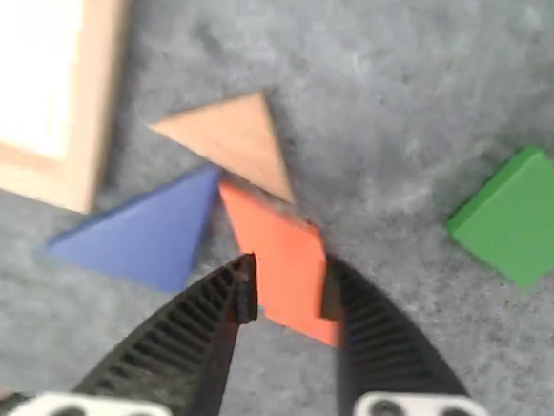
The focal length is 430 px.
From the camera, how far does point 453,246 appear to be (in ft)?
0.47

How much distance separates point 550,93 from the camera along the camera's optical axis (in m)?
0.12

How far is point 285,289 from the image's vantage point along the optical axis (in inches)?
5.63

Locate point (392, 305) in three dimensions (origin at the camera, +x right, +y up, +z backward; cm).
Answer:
(2.7, -2.3, -10.3)

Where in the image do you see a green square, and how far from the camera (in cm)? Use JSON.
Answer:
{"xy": [523, 213], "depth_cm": 12.9}

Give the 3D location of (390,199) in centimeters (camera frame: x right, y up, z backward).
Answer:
(3.6, 0.3, -13.7)

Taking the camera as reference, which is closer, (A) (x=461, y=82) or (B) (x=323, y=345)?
(A) (x=461, y=82)

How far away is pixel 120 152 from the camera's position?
0.432ft

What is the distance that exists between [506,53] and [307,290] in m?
0.09

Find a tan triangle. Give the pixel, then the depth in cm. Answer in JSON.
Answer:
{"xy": [232, 138], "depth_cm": 12.1}

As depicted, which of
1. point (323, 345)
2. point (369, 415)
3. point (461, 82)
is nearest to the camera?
point (369, 415)

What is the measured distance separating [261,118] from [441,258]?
0.08m

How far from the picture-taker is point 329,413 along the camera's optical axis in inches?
7.00

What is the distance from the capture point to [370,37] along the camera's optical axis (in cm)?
11.6

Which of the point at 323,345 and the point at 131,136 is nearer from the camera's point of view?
the point at 131,136

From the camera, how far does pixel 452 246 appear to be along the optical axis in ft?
0.47

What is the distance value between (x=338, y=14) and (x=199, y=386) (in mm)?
95

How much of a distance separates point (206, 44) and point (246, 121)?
2.4 centimetres

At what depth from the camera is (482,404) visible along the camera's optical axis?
175 millimetres

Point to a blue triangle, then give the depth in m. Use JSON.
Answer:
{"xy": [142, 238], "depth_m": 0.136}
